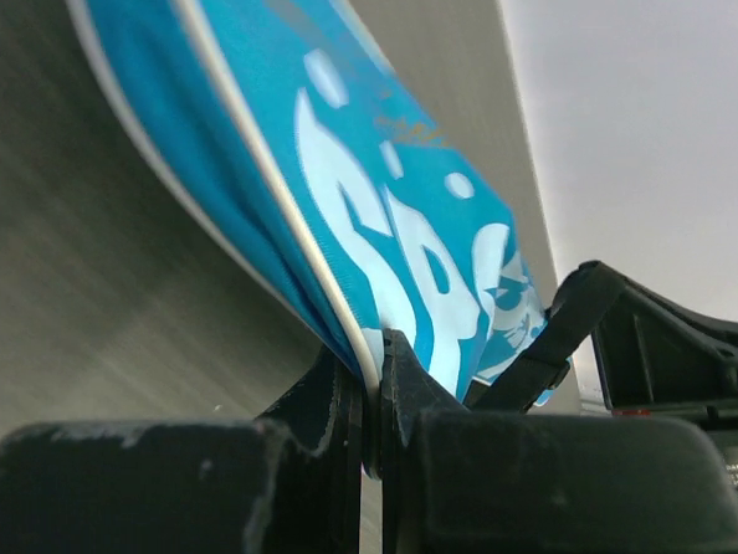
From where this photo was taken, how far away is the surface at (194, 255)? Roughly is fine.
Answer: 22 cm
How far does the surface at (613, 362) lie from the point of view of this shot? Roughly is fine.
Answer: 28 cm
Could you work out the distance between the surface at (574, 108) and the surface at (194, 255)? Roughly is fine.
Answer: 52 cm
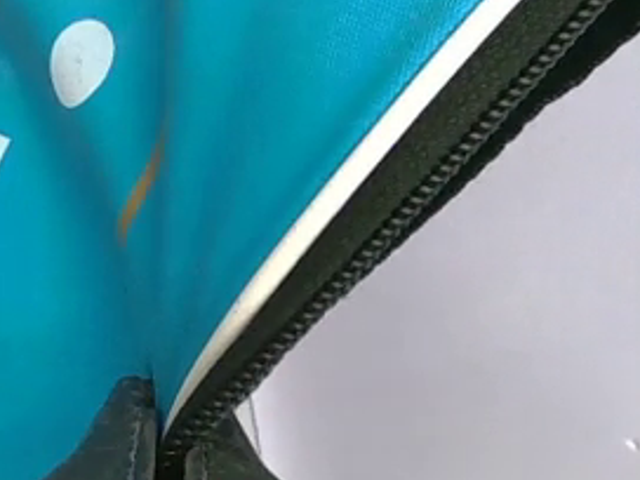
From where this photo was taken, how far away is the surface at (184, 50)? Roughly is fine.
Answer: 13 cm
How far does the surface at (271, 316) lie from the point of view of this shot? Roughly is fine.
Answer: 11 cm
Could you work out the distance between the surface at (184, 50) and the surface at (481, 210)? Roughly is fine.
Answer: 43 cm
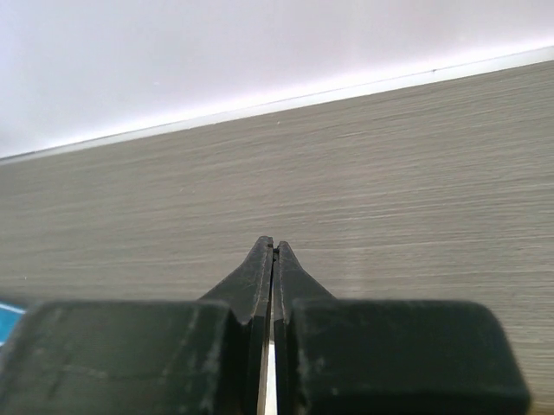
From where this photo was taken, how far away is the surface at (24, 157)? Roughly is fine.
Answer: 64 cm
How far does the surface at (176, 207) lie from the point of view of this shot? Roughly is fine.
Answer: 45 cm
Could you work out the distance between the surface at (24, 157) and the surface at (62, 164)? Roughly is fine.
Answer: 13 cm
